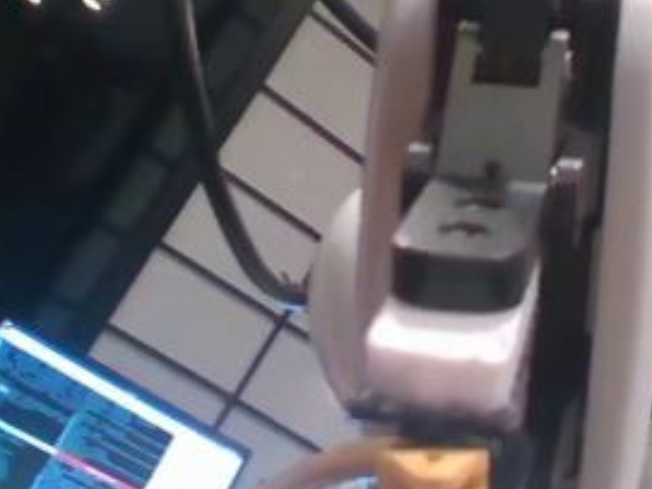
1. Looking at this photo, what's the depth of pixel [18, 278]? Reply in plain English.
Around 302 cm.
2. Estimate the real-world distance between pixel [25, 126] and pixel [258, 102]. Reply in plain English.
That's roughly 50 cm.
3. What's the straight distance from pixel [215, 316] over to pixel [140, 44]? Reply in plain English.
The distance is about 62 cm.
4. Guess how far pixel [140, 44] is from the lens. Reply in plain English.
Somewhere near 320 cm.
